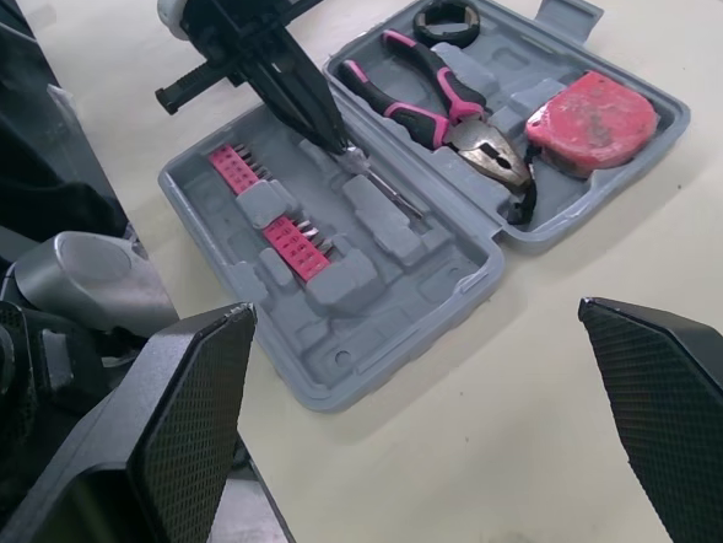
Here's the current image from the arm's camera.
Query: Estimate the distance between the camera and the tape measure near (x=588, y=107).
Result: I'd say 0.260 meters.
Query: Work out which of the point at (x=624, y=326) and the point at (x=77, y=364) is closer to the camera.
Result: The point at (x=624, y=326) is closest.
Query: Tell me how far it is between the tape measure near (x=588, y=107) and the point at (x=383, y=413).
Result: Somewhere around 0.195 meters.
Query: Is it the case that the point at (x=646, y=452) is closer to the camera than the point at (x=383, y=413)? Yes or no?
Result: yes
